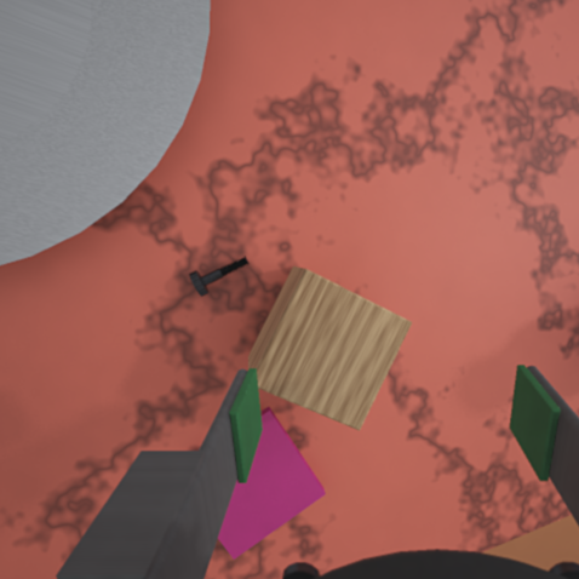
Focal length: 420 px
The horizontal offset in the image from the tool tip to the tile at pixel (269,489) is 5 cm left.
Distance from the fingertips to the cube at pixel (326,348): 4 cm.
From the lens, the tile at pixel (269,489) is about 21 cm away.
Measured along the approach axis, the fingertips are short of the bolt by 7 cm.
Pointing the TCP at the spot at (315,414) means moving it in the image down.
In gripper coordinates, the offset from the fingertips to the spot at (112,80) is 11 cm left, 10 cm up and 8 cm forward.
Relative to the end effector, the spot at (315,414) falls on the left.
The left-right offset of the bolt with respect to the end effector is 7 cm left.
